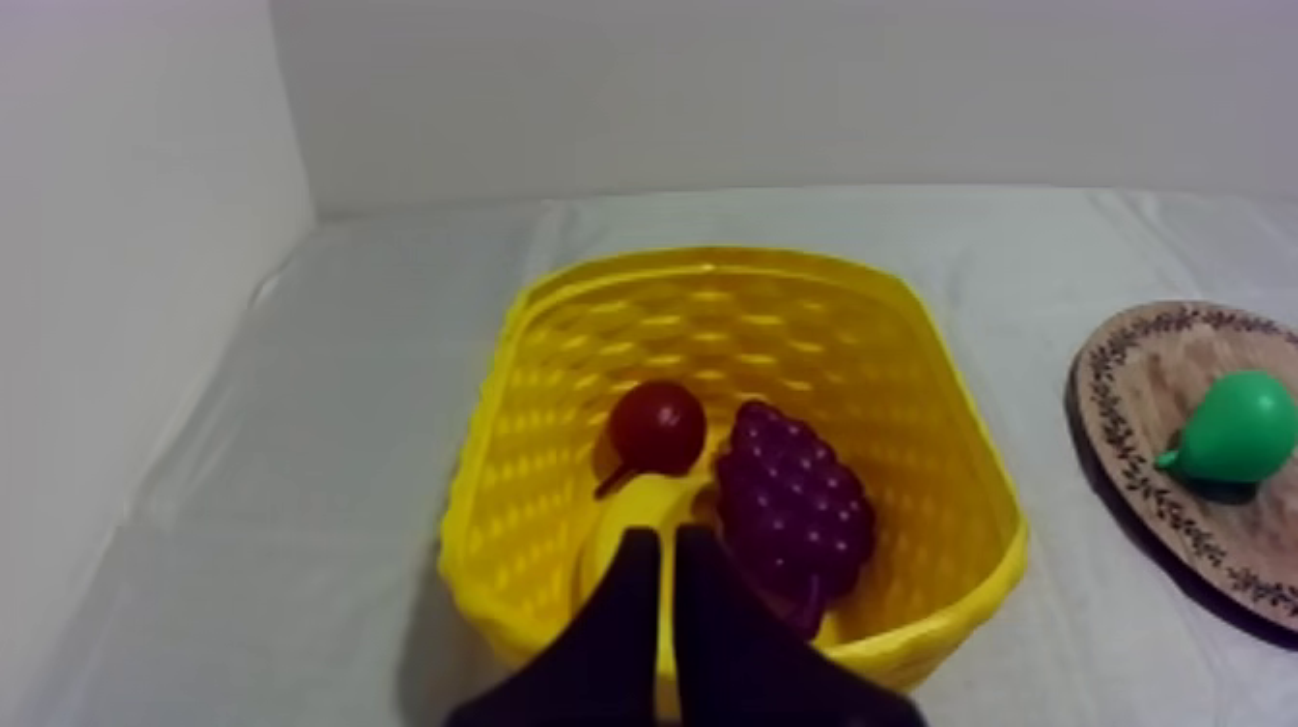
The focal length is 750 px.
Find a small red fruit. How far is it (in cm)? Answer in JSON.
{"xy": [657, 426], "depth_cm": 35.8}
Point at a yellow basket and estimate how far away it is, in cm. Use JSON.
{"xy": [530, 484], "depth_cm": 31.2}
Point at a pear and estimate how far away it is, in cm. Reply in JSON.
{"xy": [1227, 426], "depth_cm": 32.0}
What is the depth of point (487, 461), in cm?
27.0
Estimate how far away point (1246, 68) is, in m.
0.60
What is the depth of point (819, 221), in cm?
63.1
